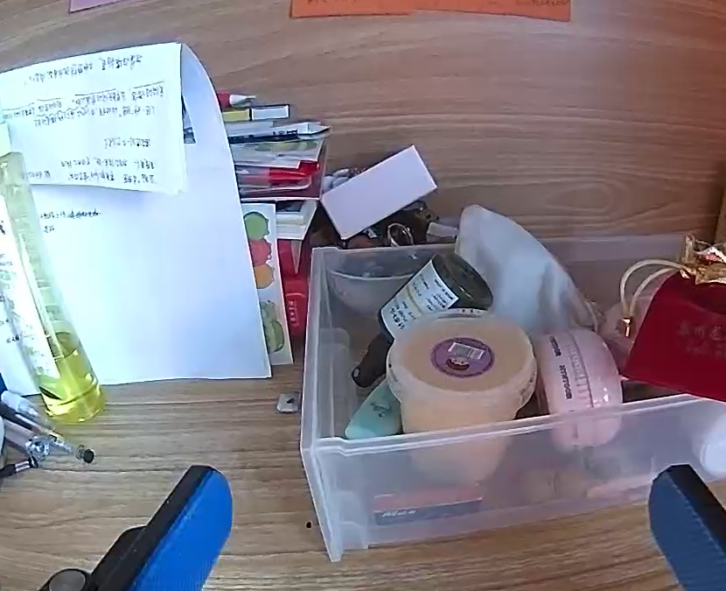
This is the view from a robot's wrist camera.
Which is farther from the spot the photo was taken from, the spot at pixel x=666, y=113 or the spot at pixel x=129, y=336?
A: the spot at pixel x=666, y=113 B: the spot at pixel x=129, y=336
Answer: A
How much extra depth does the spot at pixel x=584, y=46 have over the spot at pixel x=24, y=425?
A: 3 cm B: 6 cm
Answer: B
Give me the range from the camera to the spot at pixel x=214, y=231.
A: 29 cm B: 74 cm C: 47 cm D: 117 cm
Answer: A
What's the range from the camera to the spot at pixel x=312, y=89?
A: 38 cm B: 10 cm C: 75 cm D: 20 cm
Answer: A
